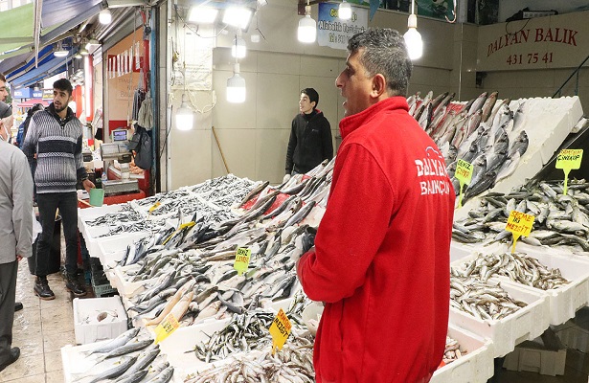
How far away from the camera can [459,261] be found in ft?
12.3

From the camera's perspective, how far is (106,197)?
283 inches

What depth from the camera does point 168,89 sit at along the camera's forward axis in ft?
25.2

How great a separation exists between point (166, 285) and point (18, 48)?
5371 mm

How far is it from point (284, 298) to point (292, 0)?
7280mm

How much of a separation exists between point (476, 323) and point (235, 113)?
6992mm

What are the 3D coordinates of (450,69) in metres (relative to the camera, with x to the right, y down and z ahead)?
(3.95, -3.09, 12.87)

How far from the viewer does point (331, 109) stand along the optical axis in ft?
35.3

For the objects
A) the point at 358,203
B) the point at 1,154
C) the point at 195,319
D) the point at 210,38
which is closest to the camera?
the point at 358,203

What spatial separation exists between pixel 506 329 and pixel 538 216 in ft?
5.21

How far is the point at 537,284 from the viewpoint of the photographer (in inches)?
132

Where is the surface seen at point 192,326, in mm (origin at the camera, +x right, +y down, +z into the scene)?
(-600, 788, 2979)

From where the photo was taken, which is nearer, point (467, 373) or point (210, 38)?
point (467, 373)

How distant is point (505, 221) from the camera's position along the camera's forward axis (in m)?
4.28

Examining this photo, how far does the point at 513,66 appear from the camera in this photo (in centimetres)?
1299

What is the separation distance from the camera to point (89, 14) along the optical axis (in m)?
7.95

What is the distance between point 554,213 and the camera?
4168 millimetres

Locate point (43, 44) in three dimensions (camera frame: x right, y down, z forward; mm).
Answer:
(-4966, -2910, 10062)

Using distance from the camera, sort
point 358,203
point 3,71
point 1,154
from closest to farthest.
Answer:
point 358,203 < point 1,154 < point 3,71

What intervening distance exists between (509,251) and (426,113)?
250 cm

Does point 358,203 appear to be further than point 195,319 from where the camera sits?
No

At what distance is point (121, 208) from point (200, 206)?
127 cm

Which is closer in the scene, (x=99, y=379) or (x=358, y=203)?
(x=358, y=203)
